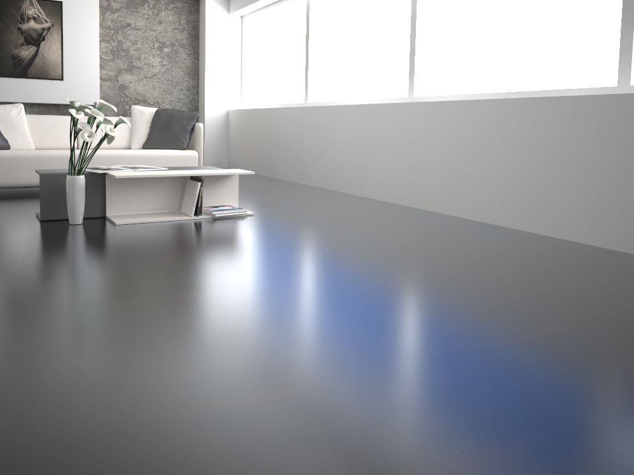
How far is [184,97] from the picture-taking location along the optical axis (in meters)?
8.09

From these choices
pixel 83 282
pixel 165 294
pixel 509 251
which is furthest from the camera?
pixel 509 251

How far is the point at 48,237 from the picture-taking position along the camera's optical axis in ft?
10.4

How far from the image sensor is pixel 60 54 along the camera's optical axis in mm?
6928

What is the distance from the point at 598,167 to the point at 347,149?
8.71ft

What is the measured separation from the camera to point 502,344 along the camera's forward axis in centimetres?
177

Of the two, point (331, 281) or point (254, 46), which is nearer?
point (331, 281)

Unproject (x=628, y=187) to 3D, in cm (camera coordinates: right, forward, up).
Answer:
(170, 304, 28)

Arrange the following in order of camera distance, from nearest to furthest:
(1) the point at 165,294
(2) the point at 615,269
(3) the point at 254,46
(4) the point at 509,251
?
(1) the point at 165,294 → (2) the point at 615,269 → (4) the point at 509,251 → (3) the point at 254,46

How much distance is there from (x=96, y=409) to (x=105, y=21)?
7.29 m

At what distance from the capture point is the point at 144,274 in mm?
2460

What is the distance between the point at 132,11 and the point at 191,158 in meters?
3.28

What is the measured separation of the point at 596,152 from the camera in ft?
10.4

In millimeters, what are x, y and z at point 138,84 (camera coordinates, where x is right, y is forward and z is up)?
(-2527, 7736, 2169)

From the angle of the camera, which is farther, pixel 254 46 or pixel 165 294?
pixel 254 46

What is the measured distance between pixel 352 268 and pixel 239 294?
2.11 ft

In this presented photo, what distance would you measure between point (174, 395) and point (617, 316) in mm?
1558

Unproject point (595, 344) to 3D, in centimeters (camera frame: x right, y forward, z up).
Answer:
(86, 179, -33)

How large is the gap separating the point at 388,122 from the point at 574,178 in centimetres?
188

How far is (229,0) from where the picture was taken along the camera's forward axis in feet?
25.7

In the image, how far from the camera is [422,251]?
301 cm

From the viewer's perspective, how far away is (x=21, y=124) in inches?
206

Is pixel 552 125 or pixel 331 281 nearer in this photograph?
pixel 331 281
